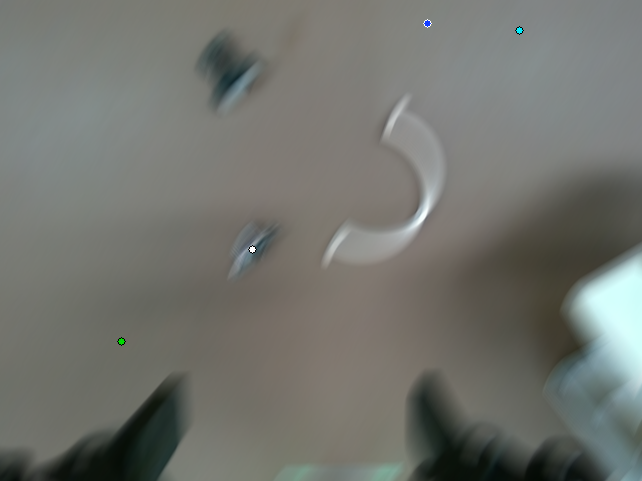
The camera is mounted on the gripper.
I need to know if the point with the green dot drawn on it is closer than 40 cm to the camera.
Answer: No.
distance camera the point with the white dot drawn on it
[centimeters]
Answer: Around 50.1 cm.
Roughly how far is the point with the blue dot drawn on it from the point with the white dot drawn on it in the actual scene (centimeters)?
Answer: Around 33.9 cm.
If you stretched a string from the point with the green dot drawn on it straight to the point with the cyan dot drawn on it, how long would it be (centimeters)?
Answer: Around 65.9 cm.
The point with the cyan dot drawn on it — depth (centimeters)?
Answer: Around 44.0 cm.
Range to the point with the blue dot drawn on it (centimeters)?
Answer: Around 44.2 cm.
